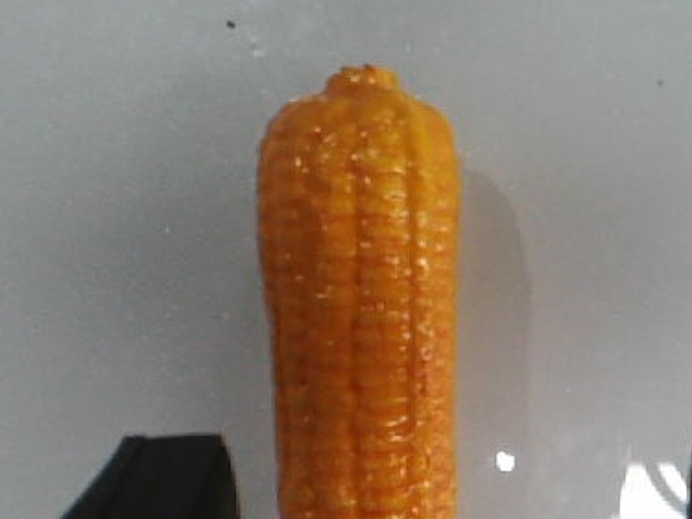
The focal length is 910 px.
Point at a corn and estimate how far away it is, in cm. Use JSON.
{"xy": [358, 168], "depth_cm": 18.4}
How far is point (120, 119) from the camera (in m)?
0.23
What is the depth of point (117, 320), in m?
0.23
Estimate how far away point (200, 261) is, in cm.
23.3
